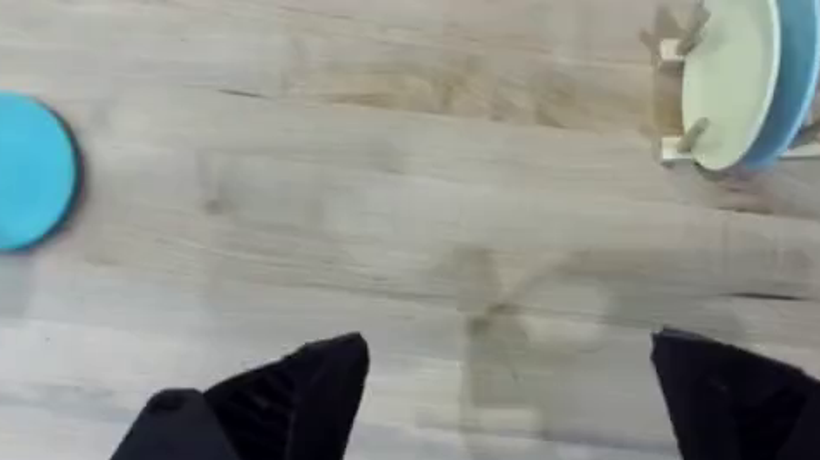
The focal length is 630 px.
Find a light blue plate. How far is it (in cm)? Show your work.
Pixel: (9, 145)
Edges: (11, 93), (11, 248)
Span in the image = 248 - 93 = 155 px
Real span ≈ 11.2 cm
Depth = focal length · real span / span in the image = 630 · 11.2 / 155 = 45.5 cm
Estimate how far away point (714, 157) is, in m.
0.397
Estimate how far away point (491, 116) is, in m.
0.454
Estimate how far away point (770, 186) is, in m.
0.449
